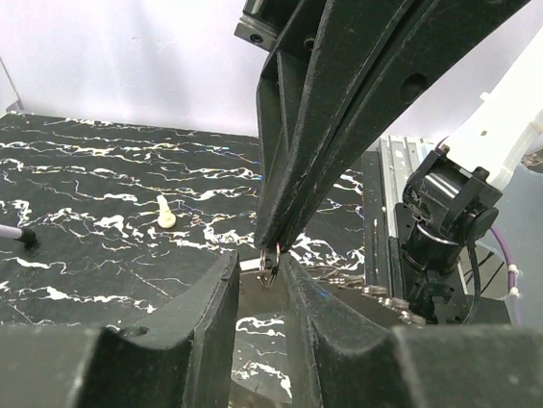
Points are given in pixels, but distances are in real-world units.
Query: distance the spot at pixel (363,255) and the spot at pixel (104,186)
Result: 40 cm
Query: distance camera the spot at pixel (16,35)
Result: 69 cm
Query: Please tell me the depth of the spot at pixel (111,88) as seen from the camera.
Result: 72 cm
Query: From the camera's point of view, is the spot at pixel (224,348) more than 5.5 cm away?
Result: yes
